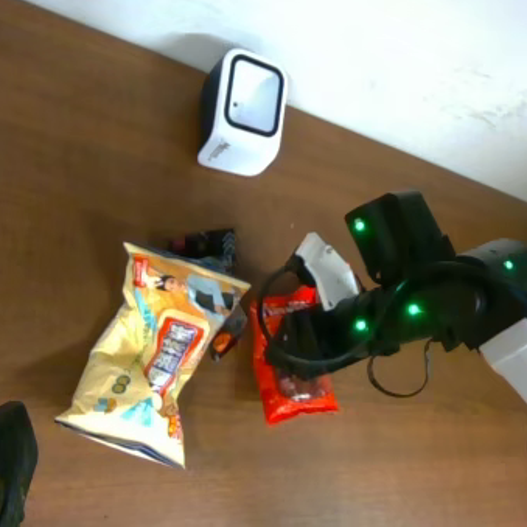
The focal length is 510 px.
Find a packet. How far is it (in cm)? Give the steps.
Location: (182, 296)
Endpoints: (117, 449), (185, 262)
Size in the image = √((185 − 117)² + (449 − 262)²) = 199 px
Actual size ≈ 17.3 cm
Distance = focal length × actual size ÷ size in the image = 510 × 17.3 ÷ 199 = 44.3 cm
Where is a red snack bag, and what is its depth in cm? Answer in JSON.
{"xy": [293, 395], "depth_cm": 52.8}
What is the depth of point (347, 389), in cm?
63.4
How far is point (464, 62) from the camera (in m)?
0.658
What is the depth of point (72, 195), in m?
0.507
